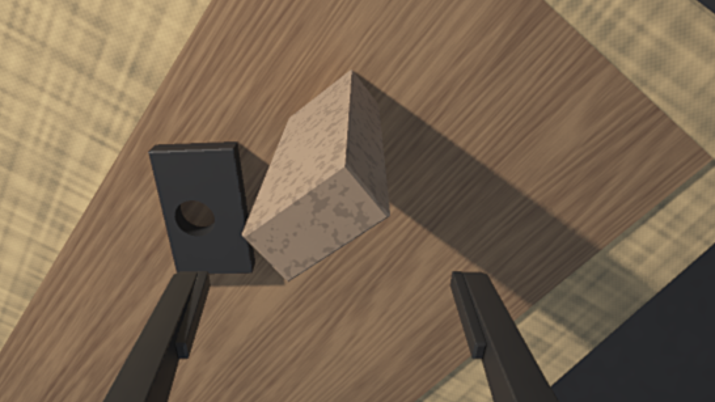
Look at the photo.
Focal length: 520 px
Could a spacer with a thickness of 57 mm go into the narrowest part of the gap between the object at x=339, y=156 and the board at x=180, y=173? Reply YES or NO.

NO

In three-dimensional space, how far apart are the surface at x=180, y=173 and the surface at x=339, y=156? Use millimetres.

128

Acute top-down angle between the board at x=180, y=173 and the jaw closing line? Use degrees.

87

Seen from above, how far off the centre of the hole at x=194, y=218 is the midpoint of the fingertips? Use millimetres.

89

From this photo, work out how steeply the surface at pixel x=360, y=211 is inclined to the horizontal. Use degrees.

0

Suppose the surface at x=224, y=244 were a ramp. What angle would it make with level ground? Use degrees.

0

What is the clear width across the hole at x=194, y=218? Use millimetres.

20

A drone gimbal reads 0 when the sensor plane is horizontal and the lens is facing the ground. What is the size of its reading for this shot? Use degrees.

27

